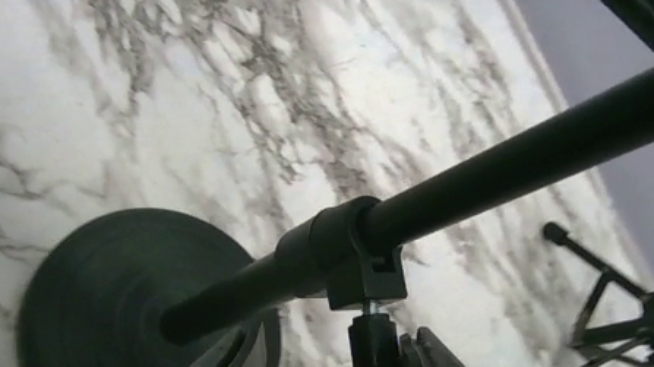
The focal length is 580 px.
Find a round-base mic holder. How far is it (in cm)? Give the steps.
Location: (94, 351)
Opposite edges: (19, 363), (233, 240)
Size in pixels = sqrt((233 - 19)^2 + (363 - 240)^2) = 247 px
True size ≈ 10.5 cm
Distance = focal length * true size / size in pixels = 580 * 10.5 / 247 = 24.7 cm
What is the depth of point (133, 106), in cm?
27.6
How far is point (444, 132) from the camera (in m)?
0.43
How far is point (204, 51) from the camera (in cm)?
31.3
